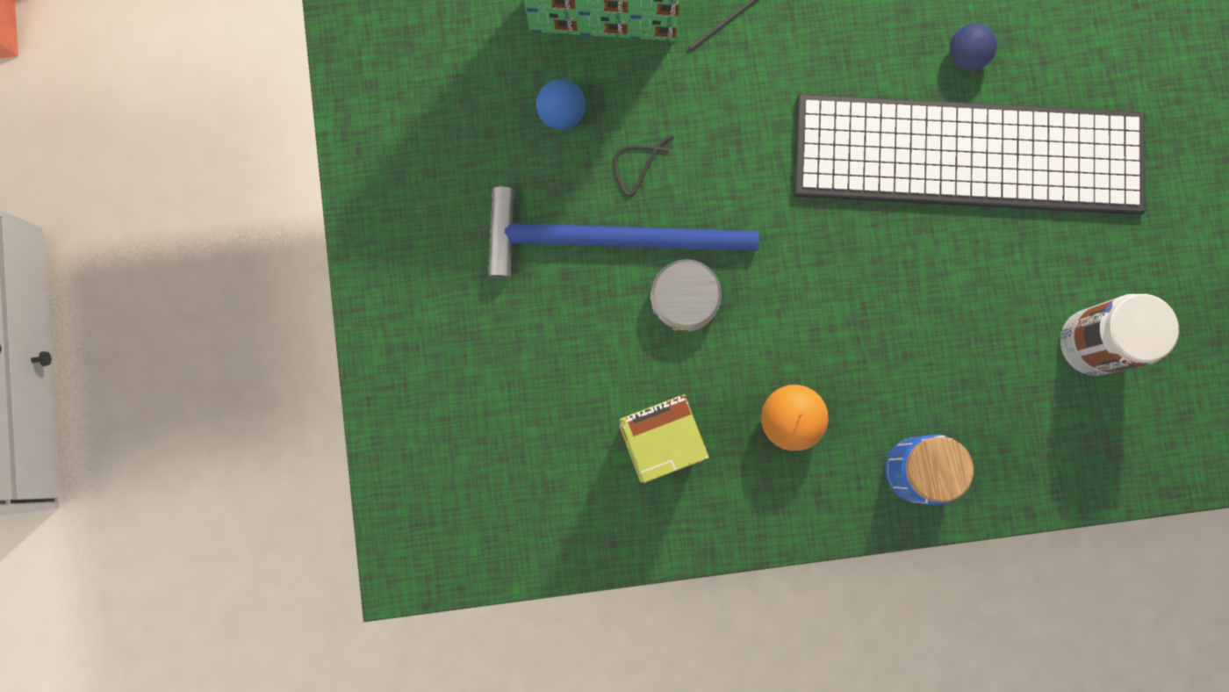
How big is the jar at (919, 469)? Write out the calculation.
Real size ≈ 10.1 cm
Endpoints: (885, 469), (973, 469)
Apparent size = 973 − 885 = 88 px
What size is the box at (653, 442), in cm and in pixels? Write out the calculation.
Real size ≈ 7.4 cm
Endpoints: (628, 452), (696, 426)
Apparent size = √((696 − 628)² + (452 − 426)²) = 73 px
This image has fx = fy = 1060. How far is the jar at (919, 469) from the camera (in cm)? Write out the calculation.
Depth = focal length × real size ÷ apparent size = 1060 × 10.1 ÷ 88 = 121.7 cm
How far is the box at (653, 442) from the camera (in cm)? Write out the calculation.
Depth = focal length × real size ÷ apparent size = 1060 × 7.4 ÷ 73 = 107.5 cm
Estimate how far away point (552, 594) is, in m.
1.270
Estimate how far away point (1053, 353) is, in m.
1.304
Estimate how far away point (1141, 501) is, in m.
1.282
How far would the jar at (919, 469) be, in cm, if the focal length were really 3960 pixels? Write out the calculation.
Depth = focal length × real size ÷ apparent size = 3960 × 10.1 ÷ 88 = 454.5 cm
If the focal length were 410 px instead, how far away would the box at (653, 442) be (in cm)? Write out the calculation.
Depth = focal length × real size ÷ apparent size = 410 × 7.4 ÷ 73 = 41.6 cm
